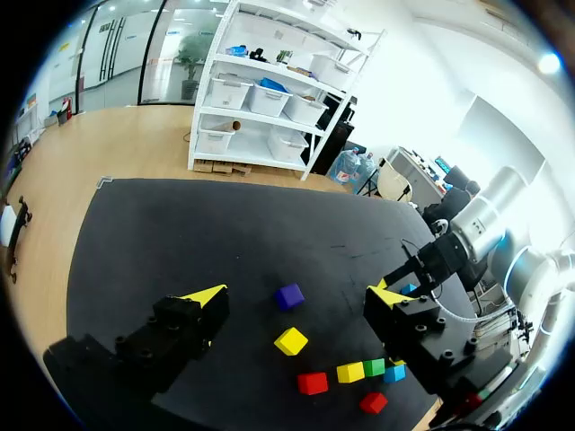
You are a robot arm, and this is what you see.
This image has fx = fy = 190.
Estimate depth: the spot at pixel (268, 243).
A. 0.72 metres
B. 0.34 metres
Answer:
B. 0.34 metres
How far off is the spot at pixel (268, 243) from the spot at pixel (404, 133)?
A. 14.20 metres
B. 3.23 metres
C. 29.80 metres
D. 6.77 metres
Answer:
B. 3.23 metres
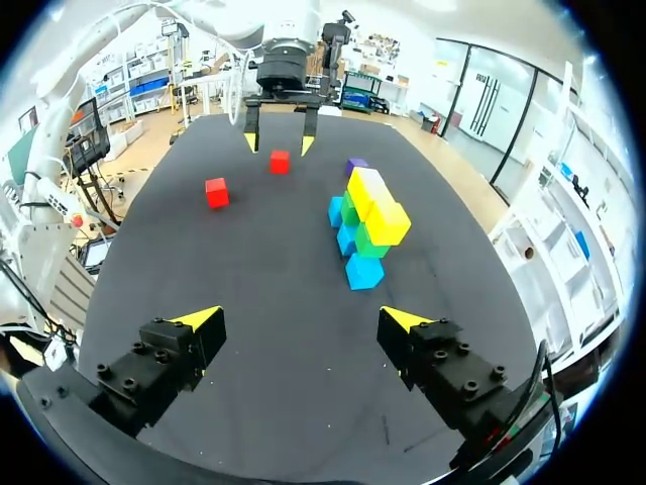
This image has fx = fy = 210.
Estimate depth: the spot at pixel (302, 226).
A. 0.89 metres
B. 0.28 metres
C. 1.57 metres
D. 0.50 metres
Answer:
B. 0.28 metres
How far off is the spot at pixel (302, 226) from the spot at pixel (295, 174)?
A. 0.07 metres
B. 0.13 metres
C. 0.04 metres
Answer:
B. 0.13 metres
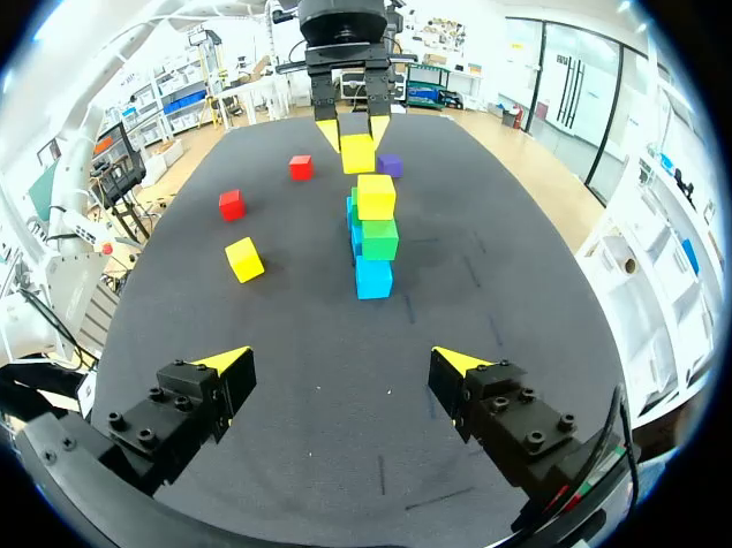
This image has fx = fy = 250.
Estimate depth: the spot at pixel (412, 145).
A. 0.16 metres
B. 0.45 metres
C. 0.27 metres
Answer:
B. 0.45 metres
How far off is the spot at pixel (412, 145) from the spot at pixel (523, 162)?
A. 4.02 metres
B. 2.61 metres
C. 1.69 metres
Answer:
B. 2.61 metres
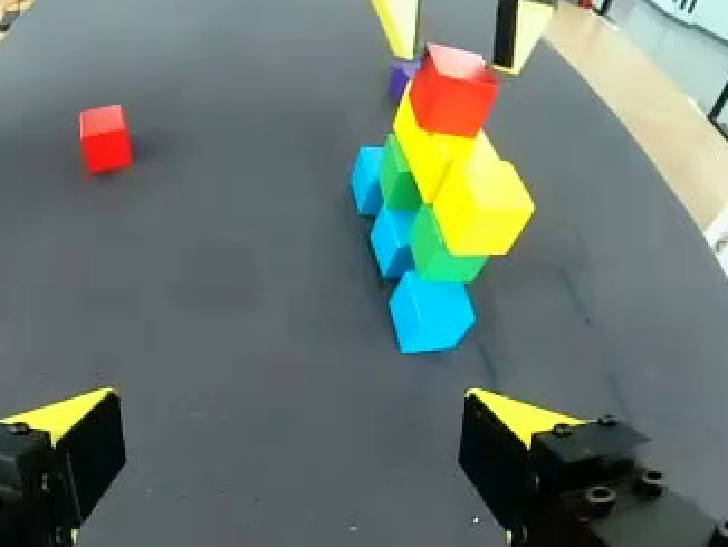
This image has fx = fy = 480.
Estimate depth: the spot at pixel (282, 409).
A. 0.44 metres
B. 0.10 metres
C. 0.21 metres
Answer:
C. 0.21 metres
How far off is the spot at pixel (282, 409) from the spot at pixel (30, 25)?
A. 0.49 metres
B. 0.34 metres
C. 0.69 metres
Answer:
A. 0.49 metres
